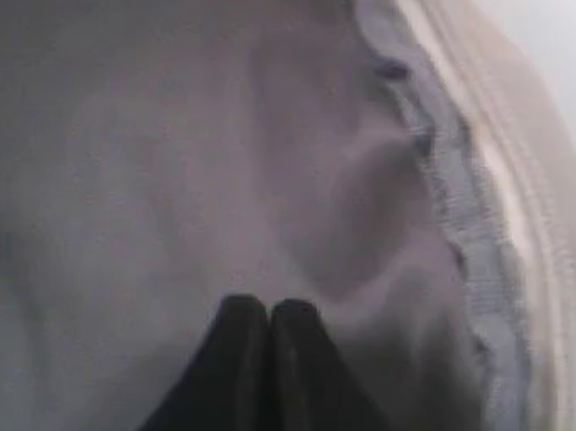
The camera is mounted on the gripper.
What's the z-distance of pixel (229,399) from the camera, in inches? Roughly 3.6 in.
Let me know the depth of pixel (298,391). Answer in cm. I'd estimate 9.3 cm.
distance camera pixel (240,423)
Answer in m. The camera is 0.088 m from pixel (240,423).
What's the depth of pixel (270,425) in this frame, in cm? I'd say 10.1 cm.
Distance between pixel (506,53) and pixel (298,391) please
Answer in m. Around 0.274 m, point to point.
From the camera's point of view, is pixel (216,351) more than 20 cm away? No.
